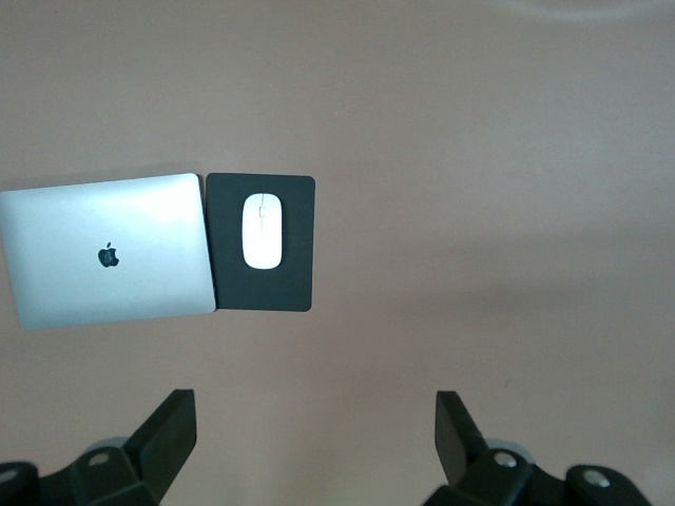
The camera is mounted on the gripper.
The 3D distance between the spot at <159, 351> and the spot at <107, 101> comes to 384 mm.
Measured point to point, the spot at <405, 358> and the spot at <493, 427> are 192 mm apart.
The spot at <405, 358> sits 654 mm from the camera.
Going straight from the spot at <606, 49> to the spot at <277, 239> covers 568 mm.
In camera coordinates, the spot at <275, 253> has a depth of 617 mm.
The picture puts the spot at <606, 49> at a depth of 604 mm.
